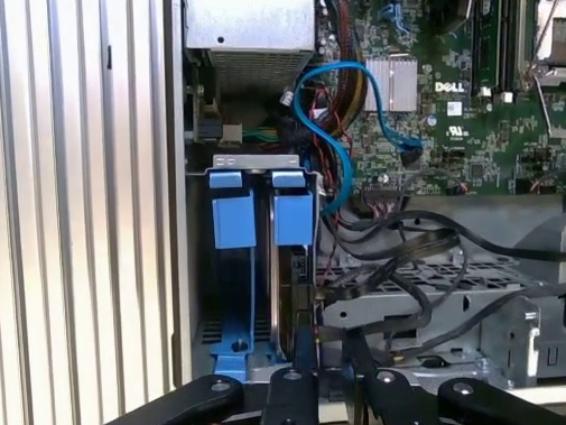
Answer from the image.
- viewer distance to the motherboard located at (462, 127) (centimetres): 37.8
- the disk located at (295, 218) z distance from camera (centimetres): 23.2
- the disk located at (295, 218)–the square CPU socket located at (564, 25) distance (centimetres): 32.5
- the square CPU socket located at (564, 25) range from camera (centimetres): 37.7
- line length the motherboard located at (462, 127) to the spot at pixel (356, 177) (centimetres): 10.3
- nearer the camera, the spot at pixel (356, 177) or the spot at pixel (509, 296): spot at pixel (509, 296)
